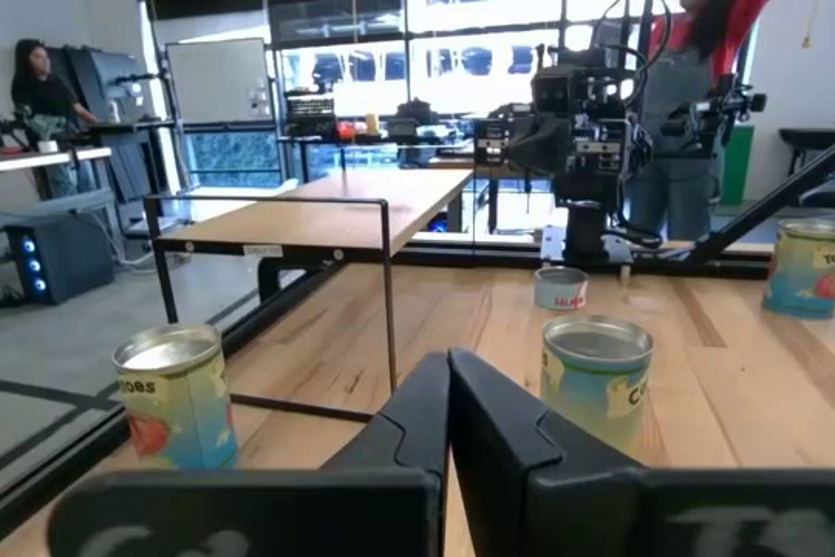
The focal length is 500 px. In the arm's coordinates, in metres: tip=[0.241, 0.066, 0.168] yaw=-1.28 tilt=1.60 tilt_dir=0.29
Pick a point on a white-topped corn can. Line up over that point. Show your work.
White-topped corn can: at (594, 379)
Going straight down, the gripper lands: below the image
Offset right in the image ≈ 0.103 m
Offset up in the image ≈ 0.166 m
Image right, in the arm's axes = (cos(yaw), sin(yaw)) = (cos(-1.28), sin(-1.28)) = (0.287, -0.958)
Image up, in the arm's axes = (-sin(yaw), cos(yaw)) = (0.958, 0.287)
Move = offset right × image right + offset up × image up = 0.103 × (0.287, -0.958) + 0.166 × (0.958, 0.287) = (0.189, -0.051) m
New position = tip + move = (0.241, 0.066) + (0.189, -0.051) = (0.430, 0.015) m
Length of the move = √(0.189² + (-0.051)²) = 0.196 m
Lined up to begin with (within 0.02 m)? 0.196 ≥ 0.02, so no
